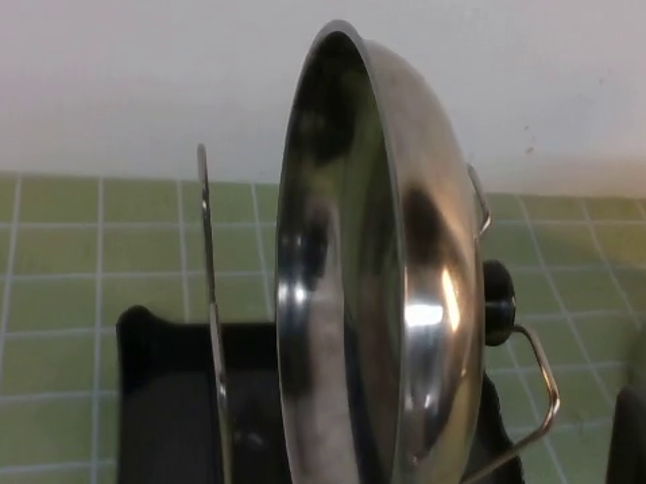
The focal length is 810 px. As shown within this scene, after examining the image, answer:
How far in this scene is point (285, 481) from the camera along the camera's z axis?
0.434m

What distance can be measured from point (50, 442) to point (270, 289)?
0.162 m

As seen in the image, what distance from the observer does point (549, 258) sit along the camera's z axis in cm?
59.3

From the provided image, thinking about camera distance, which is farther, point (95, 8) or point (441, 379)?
point (95, 8)

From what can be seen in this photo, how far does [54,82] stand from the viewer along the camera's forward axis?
0.510 m

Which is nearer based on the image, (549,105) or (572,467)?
(572,467)

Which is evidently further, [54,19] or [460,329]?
[54,19]

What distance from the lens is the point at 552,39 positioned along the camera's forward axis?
0.535 m

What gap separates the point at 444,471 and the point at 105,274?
317 mm

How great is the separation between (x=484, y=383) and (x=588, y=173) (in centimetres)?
23.4

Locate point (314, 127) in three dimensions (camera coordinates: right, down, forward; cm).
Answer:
(-0.4, -5.4, 38.4)

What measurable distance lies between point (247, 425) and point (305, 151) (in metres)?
0.161

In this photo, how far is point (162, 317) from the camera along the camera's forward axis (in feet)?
1.631

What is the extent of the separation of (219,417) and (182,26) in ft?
0.754

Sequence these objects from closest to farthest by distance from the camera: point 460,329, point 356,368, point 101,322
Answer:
point 460,329 → point 356,368 → point 101,322

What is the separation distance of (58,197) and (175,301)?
4.63 inches

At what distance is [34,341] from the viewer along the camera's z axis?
1.544 ft

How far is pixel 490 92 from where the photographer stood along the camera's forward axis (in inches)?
22.12

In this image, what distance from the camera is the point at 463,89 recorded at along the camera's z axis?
1.825 feet

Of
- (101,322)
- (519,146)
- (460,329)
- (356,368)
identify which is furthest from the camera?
(519,146)

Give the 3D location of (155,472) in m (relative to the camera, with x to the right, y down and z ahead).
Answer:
(-0.086, 0.119, 0.426)

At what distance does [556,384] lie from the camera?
1.662 feet

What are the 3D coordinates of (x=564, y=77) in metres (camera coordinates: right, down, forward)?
(0.168, -0.115, 0.561)
